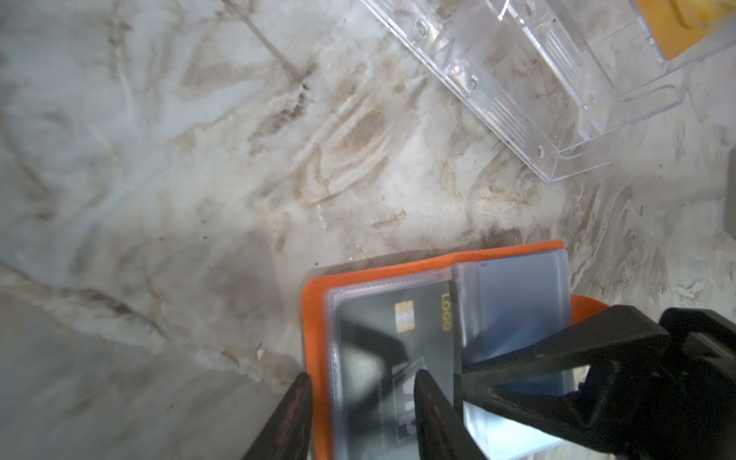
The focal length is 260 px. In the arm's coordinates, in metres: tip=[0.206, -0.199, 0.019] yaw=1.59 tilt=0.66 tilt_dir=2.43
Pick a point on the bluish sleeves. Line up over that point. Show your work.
Bluish sleeves: pixel (518, 303)
Spot straight below the gripper: (356, 386)
Offset right in the image ≈ 0.086 m
Offset up in the image ≈ 0.021 m
Image right, in the arm's axes = (cos(yaw), sin(yaw)) = (cos(1.59), sin(1.59)) = (-0.019, 1.000)
Image up, in the arm's axes = (-sin(yaw), cos(yaw)) = (-1.000, -0.019)
Move = offset right × image right + offset up × image up = 0.086 × (-0.019, 1.000) + 0.021 × (-1.000, -0.019) = (-0.023, 0.086) m
New position = tip + move = (0.206, -0.199) + (-0.023, 0.086) = (0.183, -0.113) m
Distance to move = √((-0.023)² + 0.086²) = 0.089 m
Lined up to begin with (within 0.02 m)? 0.089 ≥ 0.02, so no
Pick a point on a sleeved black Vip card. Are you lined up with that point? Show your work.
Sleeved black Vip card: pixel (374, 326)
Spot straight below the gripper: (356, 386)
Offset right in the image ≈ 0.006 m
Offset up in the image ≈ 0.020 m
Image right, in the arm's axes = (cos(yaw), sin(yaw)) = (cos(1.59), sin(1.59)) = (-0.019, 1.000)
Image up, in the arm's axes = (-sin(yaw), cos(yaw)) = (-1.000, -0.019)
Move = offset right × image right + offset up × image up = 0.006 × (-0.019, 1.000) + 0.020 × (-1.000, -0.019) = (-0.020, 0.006) m
New position = tip + move = (0.206, -0.199) + (-0.020, 0.006) = (0.186, -0.193) m
Distance to move = √((-0.020)² + 0.006²) = 0.021 m
Lined up (within 0.02 m)? 0.021 ≥ 0.02, so no
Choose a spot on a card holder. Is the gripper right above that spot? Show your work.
Card holder: pixel (314, 318)
Spot straight below the gripper: (356, 386)
Offset right in the image ≈ -0.015 m
Offset up in the image ≈ 0.024 m
Image right, in the arm's axes = (cos(yaw), sin(yaw)) = (cos(1.59), sin(1.59)) = (-0.019, 1.000)
Image up, in the arm's axes = (-sin(yaw), cos(yaw)) = (-1.000, -0.019)
Move = offset right × image right + offset up × image up = -0.015 × (-0.019, 1.000) + 0.024 × (-1.000, -0.019) = (-0.024, -0.015) m
New position = tip + move = (0.206, -0.199) + (-0.024, -0.015) = (0.182, -0.214) m
Distance to move = √((-0.024)² + (-0.015)²) = 0.028 m
Lined up (within 0.02 m)? 0.028 ≥ 0.02, so no
